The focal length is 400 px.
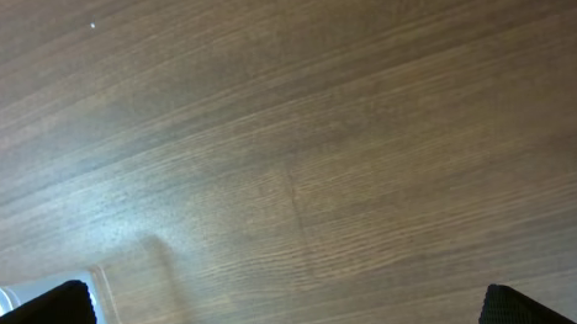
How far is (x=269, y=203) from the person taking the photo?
1.062 ft

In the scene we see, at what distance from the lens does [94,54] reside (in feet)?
1.193

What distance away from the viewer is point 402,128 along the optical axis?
0.301 meters

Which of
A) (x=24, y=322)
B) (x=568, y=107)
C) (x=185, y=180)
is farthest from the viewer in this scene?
(x=185, y=180)

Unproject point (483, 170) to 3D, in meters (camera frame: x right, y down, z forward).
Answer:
(0.141, 0.006, 0.287)

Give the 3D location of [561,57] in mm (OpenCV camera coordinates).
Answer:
(191, -73, 276)

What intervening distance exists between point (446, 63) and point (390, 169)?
89 millimetres

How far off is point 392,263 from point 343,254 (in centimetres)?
3.7

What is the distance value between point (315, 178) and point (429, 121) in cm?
9.6

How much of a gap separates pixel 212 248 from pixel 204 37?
0.178 meters

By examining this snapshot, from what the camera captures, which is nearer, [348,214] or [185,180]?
[348,214]

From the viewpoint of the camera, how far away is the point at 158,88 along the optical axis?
0.348 metres

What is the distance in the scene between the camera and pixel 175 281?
0.342 m

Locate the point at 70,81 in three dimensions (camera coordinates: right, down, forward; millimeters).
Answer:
(-202, -75, 369)

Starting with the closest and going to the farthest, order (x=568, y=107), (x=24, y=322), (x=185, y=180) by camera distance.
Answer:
(x=24, y=322), (x=568, y=107), (x=185, y=180)

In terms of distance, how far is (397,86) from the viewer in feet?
0.990

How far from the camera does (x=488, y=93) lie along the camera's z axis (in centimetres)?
28.7

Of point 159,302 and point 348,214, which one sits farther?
point 159,302

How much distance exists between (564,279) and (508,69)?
0.495 ft

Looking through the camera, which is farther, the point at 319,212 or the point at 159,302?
the point at 159,302

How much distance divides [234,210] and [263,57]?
0.418 feet

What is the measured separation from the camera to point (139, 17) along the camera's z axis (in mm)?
353

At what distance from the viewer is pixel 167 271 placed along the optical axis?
0.344 meters
